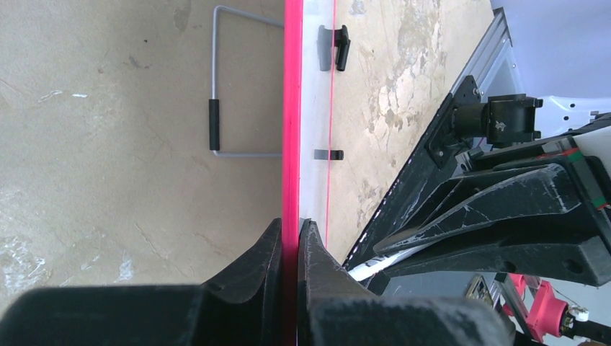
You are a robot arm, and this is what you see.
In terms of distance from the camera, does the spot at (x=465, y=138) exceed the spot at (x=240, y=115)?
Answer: yes
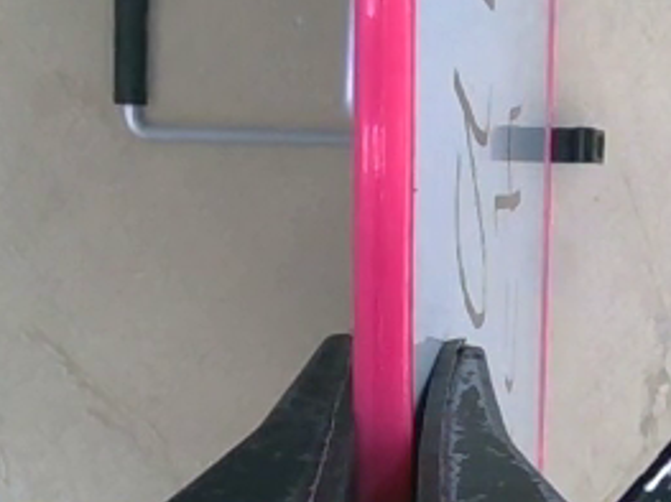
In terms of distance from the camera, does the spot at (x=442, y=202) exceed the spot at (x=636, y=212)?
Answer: no
